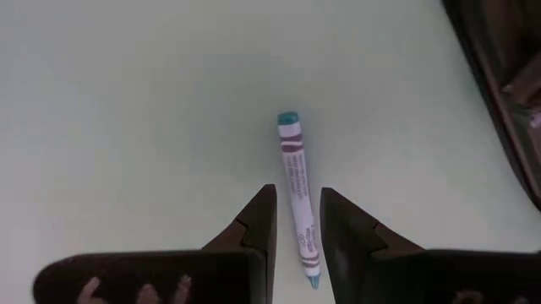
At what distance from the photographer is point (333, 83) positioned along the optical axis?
115mm

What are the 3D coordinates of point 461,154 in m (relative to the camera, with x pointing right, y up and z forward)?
(0.094, 0.000, 0.137)

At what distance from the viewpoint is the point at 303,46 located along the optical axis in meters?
0.108

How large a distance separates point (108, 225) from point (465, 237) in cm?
18.8

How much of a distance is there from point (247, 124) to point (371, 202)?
0.074m

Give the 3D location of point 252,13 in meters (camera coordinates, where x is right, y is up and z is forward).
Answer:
(-0.008, 0.052, 0.101)

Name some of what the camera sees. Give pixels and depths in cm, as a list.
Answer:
- blue crayon (292, 152): 11.8 cm

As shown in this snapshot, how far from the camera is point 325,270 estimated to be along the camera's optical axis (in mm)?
147

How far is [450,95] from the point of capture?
124 millimetres

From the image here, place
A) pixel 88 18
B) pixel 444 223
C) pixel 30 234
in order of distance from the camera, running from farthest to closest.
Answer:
1. pixel 444 223
2. pixel 30 234
3. pixel 88 18

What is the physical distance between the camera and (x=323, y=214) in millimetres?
97

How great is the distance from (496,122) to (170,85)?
5.70 inches

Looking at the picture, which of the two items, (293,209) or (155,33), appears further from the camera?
(293,209)

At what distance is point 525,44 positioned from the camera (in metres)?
0.107

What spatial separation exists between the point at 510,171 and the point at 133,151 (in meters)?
0.186

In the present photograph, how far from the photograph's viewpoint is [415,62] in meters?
0.117

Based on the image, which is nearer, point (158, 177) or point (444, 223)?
point (158, 177)

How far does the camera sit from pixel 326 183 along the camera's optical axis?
130mm
